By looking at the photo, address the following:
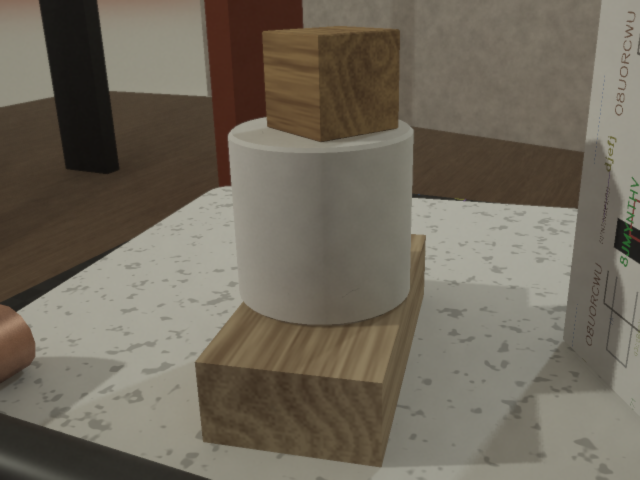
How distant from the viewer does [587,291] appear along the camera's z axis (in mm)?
249

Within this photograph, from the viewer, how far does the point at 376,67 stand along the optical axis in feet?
0.707

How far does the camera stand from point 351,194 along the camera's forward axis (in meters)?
0.210

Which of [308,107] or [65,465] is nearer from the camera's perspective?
[65,465]

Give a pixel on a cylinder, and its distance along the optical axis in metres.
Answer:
[322, 223], 0.212 metres

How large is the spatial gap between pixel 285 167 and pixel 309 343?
0.183 feet

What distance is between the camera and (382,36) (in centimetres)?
21.3

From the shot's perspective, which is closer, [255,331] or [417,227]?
[255,331]

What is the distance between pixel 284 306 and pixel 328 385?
3.7 cm

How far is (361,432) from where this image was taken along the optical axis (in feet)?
0.658

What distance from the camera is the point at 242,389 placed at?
0.206 meters

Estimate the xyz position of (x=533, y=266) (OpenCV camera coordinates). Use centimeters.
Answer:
(10.7, 1.3, 34.2)

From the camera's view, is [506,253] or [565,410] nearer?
[565,410]

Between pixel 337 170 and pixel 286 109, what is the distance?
0.104ft

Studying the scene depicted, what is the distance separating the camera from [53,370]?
260 millimetres

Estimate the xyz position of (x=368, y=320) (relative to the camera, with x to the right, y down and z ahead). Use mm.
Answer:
(16, 27, 229)

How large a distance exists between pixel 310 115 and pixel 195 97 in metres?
5.395

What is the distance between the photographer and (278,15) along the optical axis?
2634 millimetres
